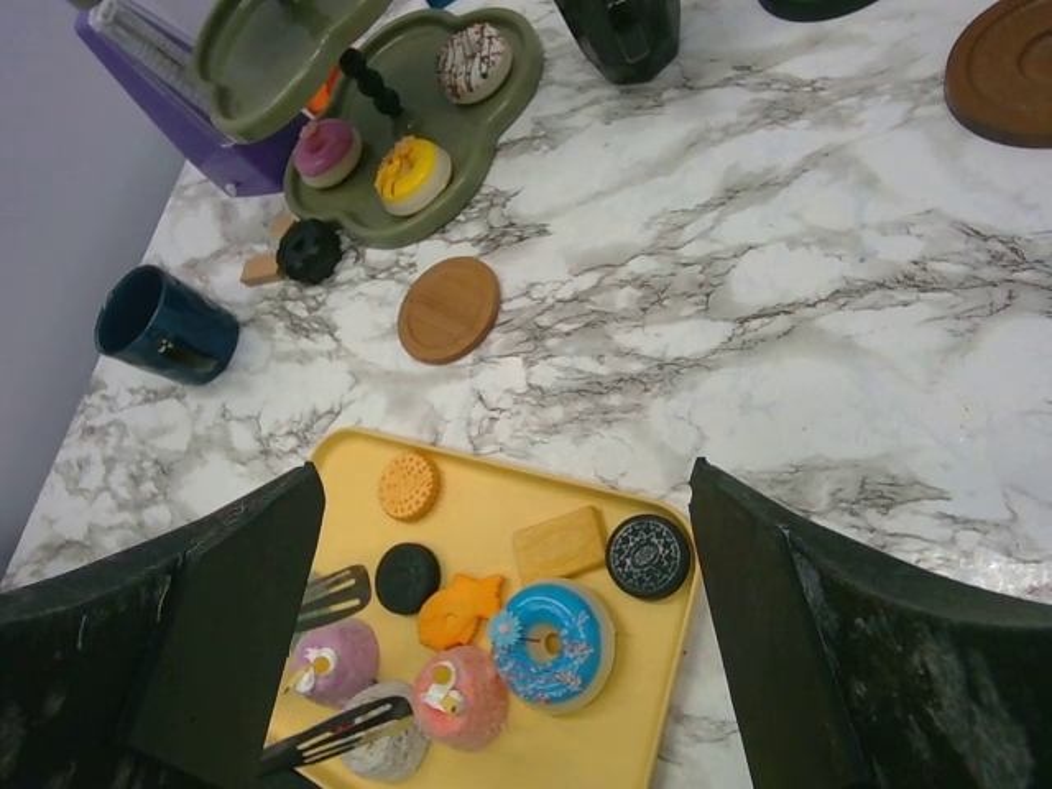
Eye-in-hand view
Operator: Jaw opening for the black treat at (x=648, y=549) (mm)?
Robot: 45 mm
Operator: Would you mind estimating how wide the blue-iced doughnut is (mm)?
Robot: 64 mm
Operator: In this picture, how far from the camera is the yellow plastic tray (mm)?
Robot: 339 mm
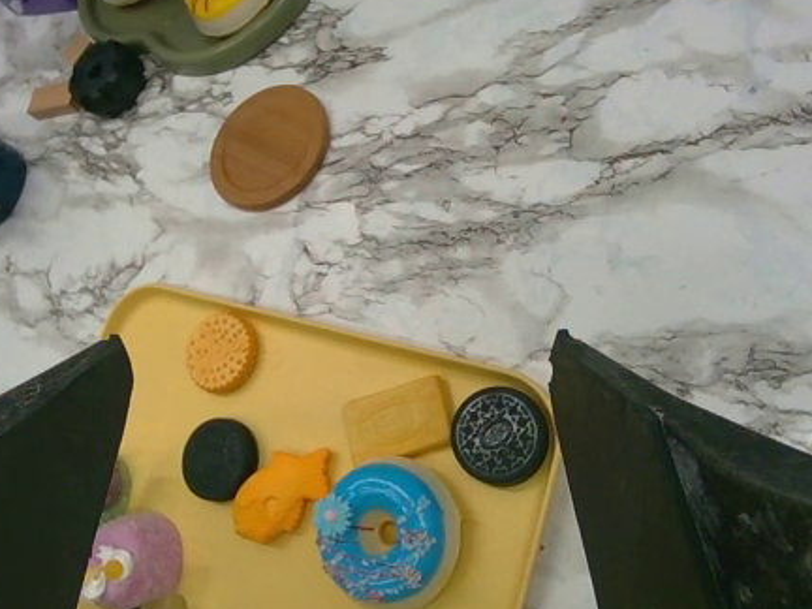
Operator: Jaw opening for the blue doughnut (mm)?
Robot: 65 mm
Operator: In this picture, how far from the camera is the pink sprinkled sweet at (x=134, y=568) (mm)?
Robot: 389 mm
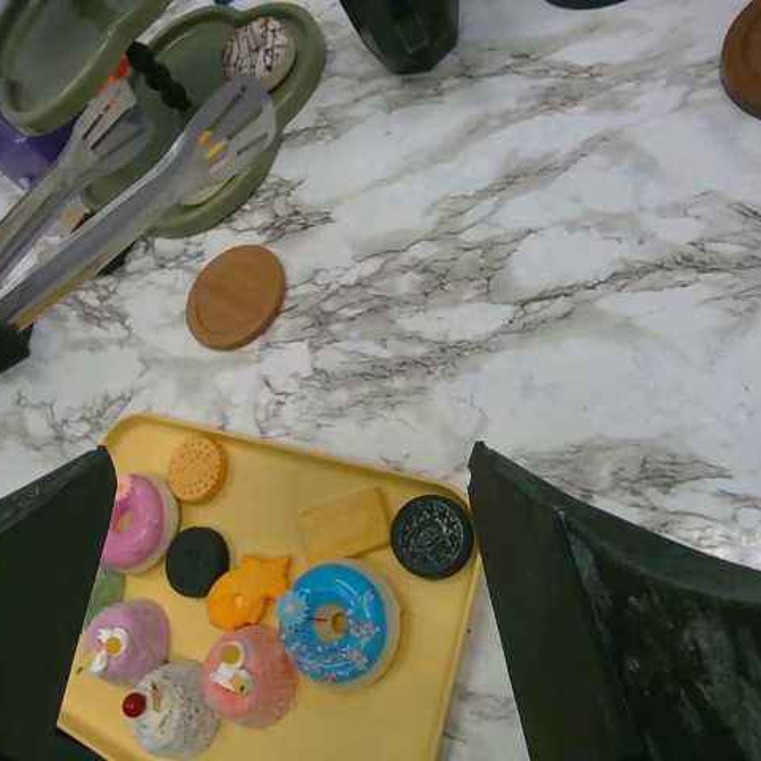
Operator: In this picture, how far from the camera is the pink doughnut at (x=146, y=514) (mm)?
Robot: 420 mm
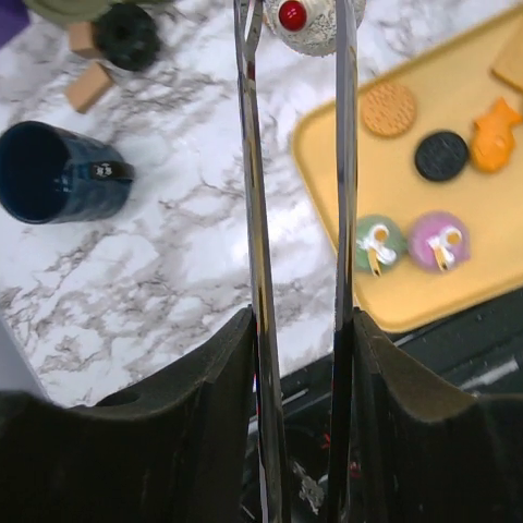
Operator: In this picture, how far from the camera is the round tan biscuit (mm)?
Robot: 379 mm
